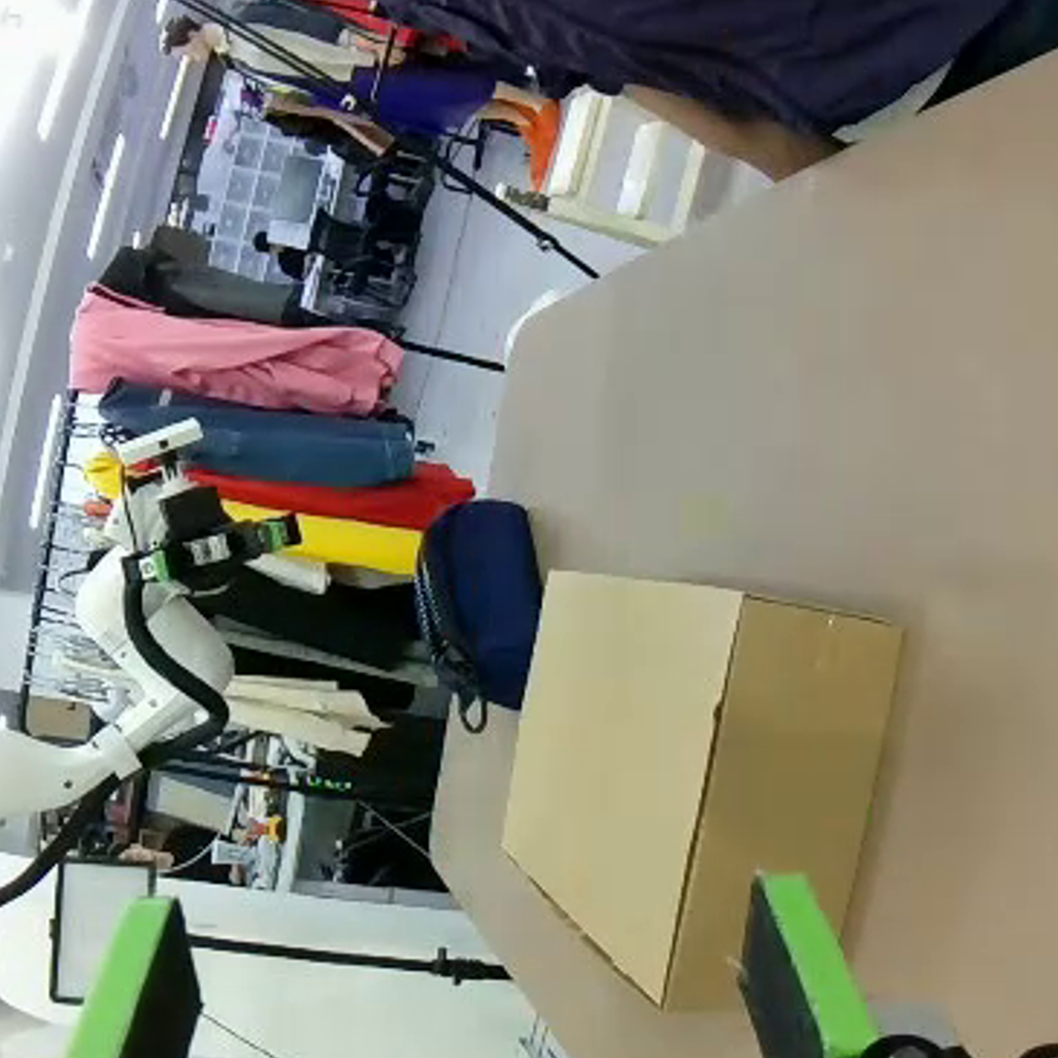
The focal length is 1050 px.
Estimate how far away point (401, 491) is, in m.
2.076
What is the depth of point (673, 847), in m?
0.435
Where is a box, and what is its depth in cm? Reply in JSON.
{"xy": [702, 723], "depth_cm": 42.6}
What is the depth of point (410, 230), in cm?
665.1
